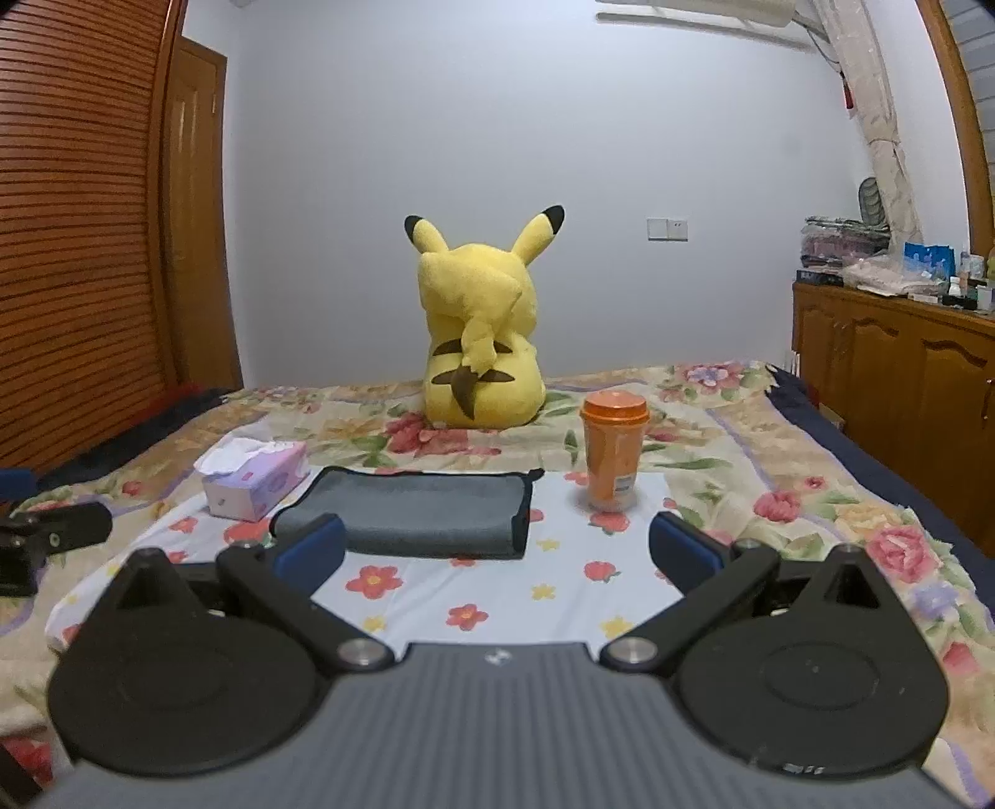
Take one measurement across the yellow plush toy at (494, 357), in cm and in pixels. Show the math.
Actual size ≈ 35.5 cm
Opposite edges: (486, 245), (499, 428)
Apparent size = √((499 - 486)² + (428 - 245)²) = 183 px
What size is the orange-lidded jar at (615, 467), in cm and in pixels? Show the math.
Actual size ≈ 14.5 cm
Opposite edges: (615, 389), (615, 511)
Apparent size = 511 - 389 = 122 px
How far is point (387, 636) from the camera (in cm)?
34.7
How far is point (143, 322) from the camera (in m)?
0.844
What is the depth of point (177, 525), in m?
0.496
